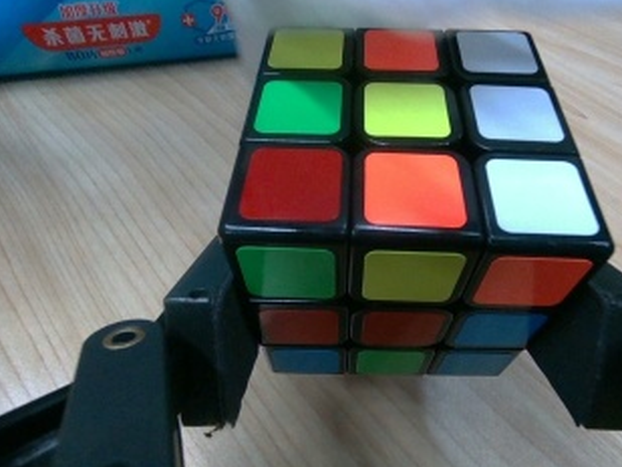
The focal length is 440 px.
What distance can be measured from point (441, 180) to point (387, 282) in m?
0.018

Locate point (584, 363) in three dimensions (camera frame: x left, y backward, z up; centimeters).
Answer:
(-4.5, -6.9, -2.2)

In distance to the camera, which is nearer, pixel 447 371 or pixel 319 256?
pixel 319 256

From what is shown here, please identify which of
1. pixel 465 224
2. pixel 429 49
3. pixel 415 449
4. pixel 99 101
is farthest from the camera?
pixel 99 101

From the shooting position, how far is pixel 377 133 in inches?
2.88

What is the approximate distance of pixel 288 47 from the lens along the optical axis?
3.41 inches

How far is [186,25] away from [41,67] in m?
0.076

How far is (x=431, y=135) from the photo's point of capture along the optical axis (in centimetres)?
7.2

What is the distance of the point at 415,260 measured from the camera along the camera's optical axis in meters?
0.065

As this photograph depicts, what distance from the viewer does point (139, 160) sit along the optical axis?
20.2cm

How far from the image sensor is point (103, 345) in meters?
0.065

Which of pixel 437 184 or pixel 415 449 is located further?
pixel 415 449

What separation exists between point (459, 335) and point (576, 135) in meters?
0.188

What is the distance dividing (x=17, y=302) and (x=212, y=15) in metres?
0.163

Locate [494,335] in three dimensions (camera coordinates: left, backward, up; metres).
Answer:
(-0.035, -0.081, -0.019)

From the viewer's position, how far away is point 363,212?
6.4cm

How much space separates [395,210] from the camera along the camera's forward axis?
6.4cm

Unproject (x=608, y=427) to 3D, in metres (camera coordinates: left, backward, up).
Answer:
(-0.050, -0.069, -0.033)

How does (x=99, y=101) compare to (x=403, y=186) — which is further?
(x=99, y=101)

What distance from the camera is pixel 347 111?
76 mm

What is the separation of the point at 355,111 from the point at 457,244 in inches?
1.19

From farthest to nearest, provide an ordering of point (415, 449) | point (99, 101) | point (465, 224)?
point (99, 101) → point (415, 449) → point (465, 224)
